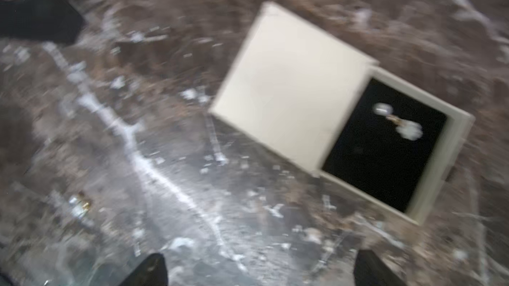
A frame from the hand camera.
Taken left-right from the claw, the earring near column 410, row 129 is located 10.1 cm right.
